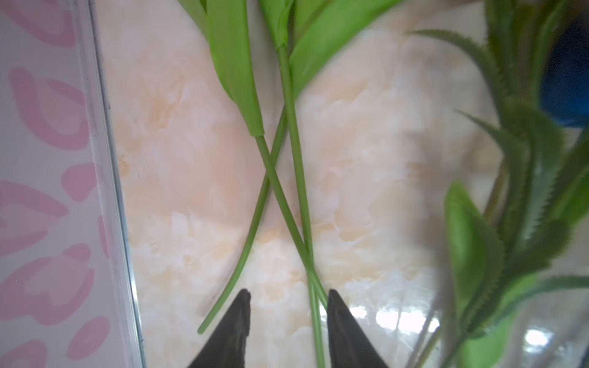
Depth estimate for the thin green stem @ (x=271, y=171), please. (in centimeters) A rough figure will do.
11 centimeters
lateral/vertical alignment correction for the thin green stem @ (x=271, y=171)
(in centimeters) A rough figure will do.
left 1 centimeter, then up 4 centimeters
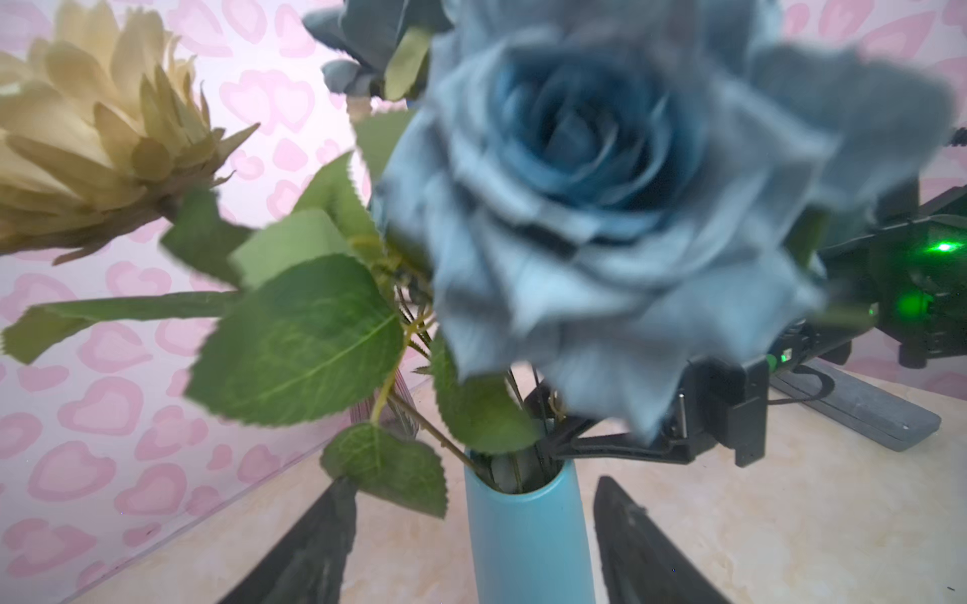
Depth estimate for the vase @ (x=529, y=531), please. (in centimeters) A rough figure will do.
20 centimeters
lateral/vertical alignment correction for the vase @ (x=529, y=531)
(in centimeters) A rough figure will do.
right 4 centimeters, then down 11 centimeters
